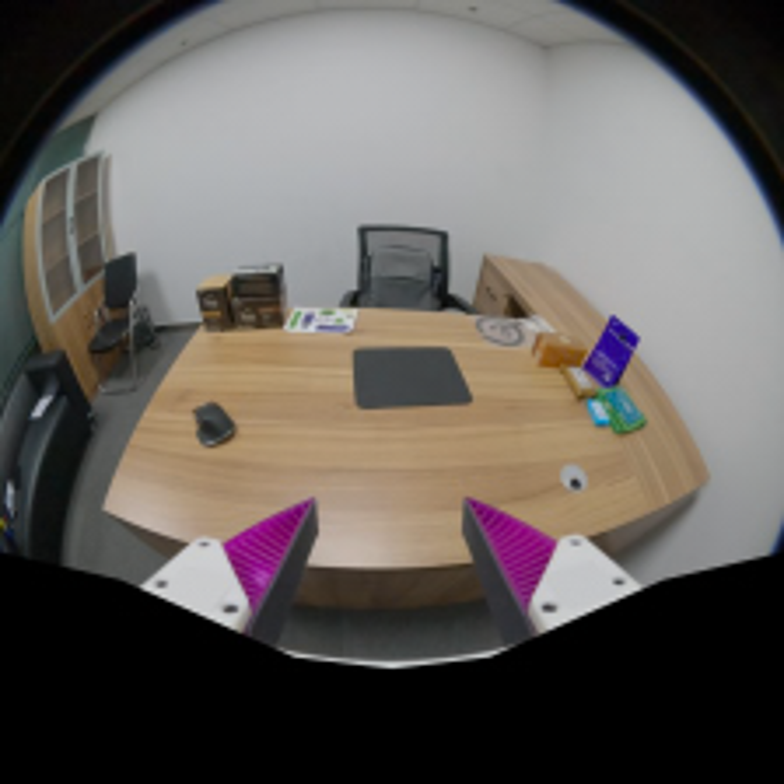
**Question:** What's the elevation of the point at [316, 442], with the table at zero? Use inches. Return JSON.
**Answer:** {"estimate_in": 0.0}

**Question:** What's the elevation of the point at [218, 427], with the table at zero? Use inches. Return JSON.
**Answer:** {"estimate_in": 1.1}

